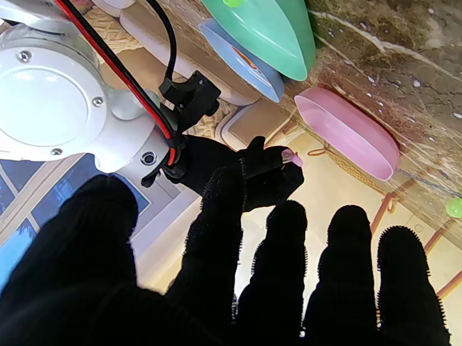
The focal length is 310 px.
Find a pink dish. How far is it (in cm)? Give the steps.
Pixel: (323, 104)
Endpoints: (301, 93), (396, 167)
Apparent size = sqrt((396 - 301)**2 + (167 - 93)**2) = 120 px
Physical size ~ 11.5 cm
Distance = focal length * physical size / apparent size = 310 * 11.5 / 120 = 29.7 cm
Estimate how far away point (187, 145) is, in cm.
28.7
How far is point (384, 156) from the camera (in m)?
0.283
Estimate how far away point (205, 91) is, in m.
0.271
